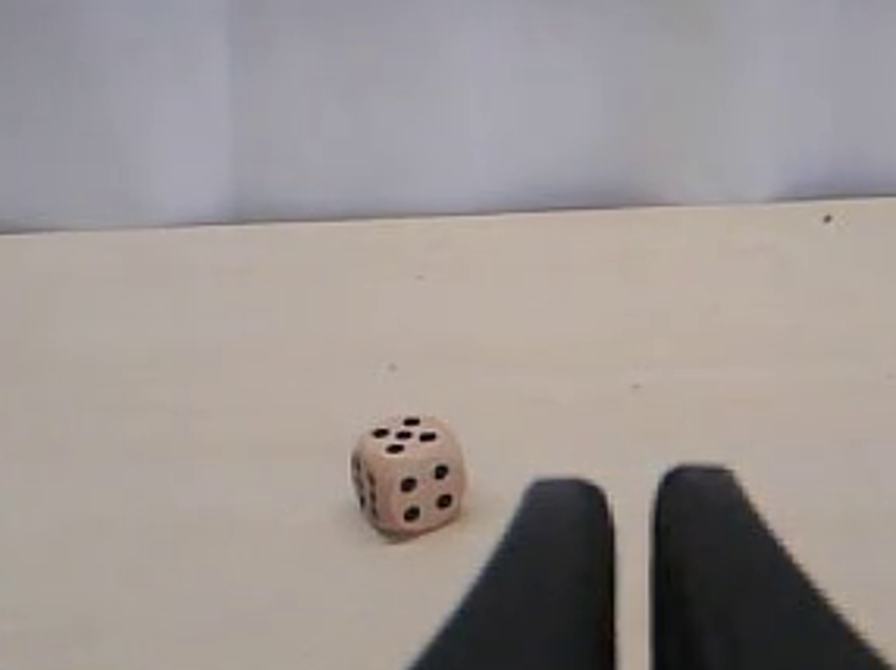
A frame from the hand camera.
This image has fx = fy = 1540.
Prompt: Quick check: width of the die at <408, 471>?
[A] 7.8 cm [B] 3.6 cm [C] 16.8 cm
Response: [B]

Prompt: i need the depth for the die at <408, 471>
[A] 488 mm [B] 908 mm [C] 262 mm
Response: [A]

